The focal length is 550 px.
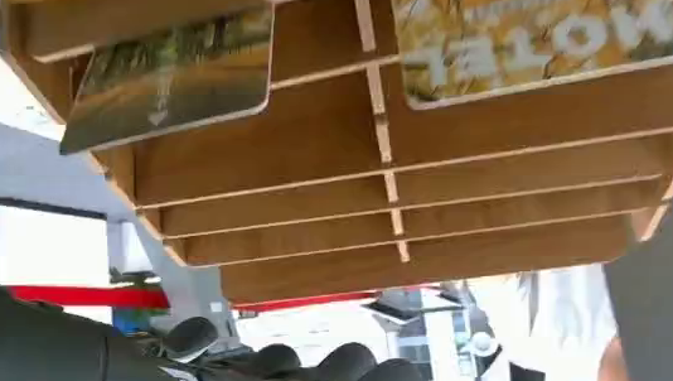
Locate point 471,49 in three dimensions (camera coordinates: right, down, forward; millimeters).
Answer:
(28, -29, 120)

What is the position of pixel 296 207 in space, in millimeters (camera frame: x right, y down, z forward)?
(-16, 7, 218)

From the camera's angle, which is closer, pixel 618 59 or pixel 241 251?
pixel 618 59

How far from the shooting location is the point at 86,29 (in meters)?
0.144

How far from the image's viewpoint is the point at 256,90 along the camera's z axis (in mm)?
119

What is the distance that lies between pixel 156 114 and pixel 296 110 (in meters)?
0.088

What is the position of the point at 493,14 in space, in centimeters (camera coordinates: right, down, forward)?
(3.3, -3.8, 12.3)

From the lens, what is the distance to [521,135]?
0.621 ft

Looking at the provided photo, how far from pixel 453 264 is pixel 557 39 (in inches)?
5.89

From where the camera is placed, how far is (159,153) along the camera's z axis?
20.8cm

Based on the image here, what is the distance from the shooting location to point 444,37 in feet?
0.402

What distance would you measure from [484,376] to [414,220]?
1.812 m

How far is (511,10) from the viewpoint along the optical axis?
0.401ft

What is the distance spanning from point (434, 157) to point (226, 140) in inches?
3.01

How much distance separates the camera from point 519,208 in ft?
0.755

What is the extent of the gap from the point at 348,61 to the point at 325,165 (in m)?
0.050

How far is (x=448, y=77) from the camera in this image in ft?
0.387

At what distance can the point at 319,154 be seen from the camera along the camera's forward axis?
19.9 centimetres

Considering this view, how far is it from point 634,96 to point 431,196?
0.238ft
